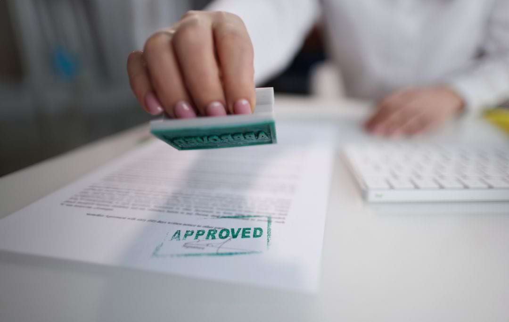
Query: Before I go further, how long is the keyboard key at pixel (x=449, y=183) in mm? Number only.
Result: 17
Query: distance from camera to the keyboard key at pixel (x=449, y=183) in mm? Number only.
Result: 192
